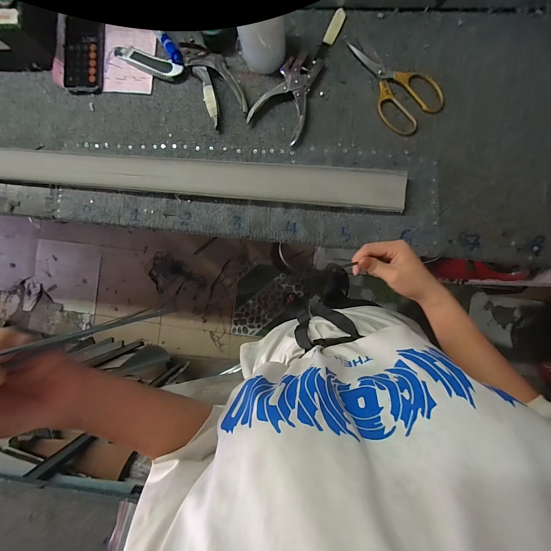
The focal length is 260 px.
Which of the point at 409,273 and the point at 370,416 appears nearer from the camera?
the point at 370,416

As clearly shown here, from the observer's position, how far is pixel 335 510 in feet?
0.491

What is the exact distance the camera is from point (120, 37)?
0.479m

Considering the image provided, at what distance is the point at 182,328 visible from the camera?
1393mm

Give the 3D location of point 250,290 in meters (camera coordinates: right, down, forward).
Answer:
(-0.136, 0.083, 1.382)

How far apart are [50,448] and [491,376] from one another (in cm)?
90.6

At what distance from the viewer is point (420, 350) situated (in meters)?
0.252

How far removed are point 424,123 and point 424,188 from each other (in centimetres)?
11.1

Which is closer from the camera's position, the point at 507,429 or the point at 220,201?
the point at 507,429

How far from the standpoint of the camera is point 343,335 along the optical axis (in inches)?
15.55

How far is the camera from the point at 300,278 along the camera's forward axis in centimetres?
135.0

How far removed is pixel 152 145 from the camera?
1.590 ft

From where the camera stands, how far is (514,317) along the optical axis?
121.4 centimetres

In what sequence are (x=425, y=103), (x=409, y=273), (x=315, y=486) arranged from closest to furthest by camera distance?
1. (x=315, y=486)
2. (x=409, y=273)
3. (x=425, y=103)

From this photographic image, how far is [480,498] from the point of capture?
0.462 feet

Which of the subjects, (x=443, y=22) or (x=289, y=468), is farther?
(x=443, y=22)

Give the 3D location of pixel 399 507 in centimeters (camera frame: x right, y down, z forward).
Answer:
(7.4, 13.8, 15.3)

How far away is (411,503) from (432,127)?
0.517 m

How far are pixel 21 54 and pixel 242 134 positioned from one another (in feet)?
1.367

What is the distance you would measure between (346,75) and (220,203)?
0.315m

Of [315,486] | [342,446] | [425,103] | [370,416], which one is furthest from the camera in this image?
[425,103]

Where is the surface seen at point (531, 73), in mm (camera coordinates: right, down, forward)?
(419, -332, 421)

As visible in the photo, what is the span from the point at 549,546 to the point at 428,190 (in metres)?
0.442
